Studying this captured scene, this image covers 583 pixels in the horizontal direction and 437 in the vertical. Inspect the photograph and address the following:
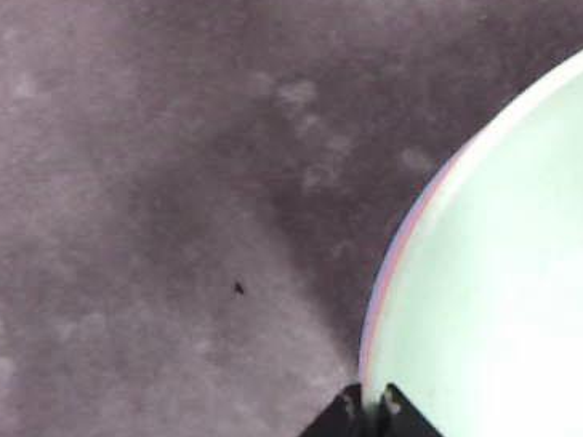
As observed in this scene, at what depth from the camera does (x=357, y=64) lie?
255 millimetres

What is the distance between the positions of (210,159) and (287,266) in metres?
0.046

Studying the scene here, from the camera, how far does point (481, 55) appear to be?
0.252 meters

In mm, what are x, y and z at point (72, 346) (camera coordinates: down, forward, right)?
(42, 247, -71)

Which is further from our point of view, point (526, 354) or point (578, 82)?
point (526, 354)

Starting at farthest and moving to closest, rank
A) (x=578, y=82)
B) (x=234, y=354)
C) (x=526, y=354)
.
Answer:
(x=234, y=354)
(x=526, y=354)
(x=578, y=82)

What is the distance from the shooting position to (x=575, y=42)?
0.249 m

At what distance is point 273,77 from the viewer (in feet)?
0.845

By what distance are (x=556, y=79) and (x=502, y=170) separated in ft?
0.088

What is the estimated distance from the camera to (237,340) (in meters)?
0.242

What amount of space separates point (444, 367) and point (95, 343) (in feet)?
0.447

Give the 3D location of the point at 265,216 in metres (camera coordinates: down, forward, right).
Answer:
(0.000, 0.249, -0.009)

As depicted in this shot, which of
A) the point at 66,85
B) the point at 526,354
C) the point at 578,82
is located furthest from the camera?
the point at 66,85

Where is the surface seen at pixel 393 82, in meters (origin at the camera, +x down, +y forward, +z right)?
(-0.047, 0.253, 0.035)

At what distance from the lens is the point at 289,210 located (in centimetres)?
24.8

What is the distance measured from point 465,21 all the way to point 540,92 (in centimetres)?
14.3

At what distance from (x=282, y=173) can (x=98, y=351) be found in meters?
0.084

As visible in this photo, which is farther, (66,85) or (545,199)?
(66,85)

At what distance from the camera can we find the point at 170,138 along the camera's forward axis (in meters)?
0.257

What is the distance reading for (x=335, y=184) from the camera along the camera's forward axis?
249mm

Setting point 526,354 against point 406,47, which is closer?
point 526,354

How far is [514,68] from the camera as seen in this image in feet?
0.820

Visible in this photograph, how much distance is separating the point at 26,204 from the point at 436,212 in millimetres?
176
